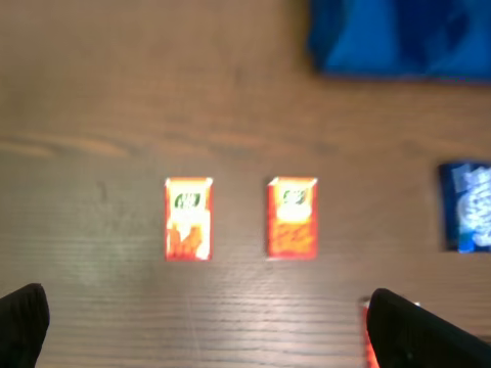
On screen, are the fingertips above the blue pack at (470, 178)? no
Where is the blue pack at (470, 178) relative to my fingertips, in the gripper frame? right 8.3 inches / down 1.7 inches / forward 7.5 inches
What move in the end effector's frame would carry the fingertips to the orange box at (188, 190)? left 0.8 inches / down 1.9 inches / forward 6.4 inches
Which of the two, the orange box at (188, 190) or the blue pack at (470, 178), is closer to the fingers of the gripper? the orange box
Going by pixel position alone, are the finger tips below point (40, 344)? no
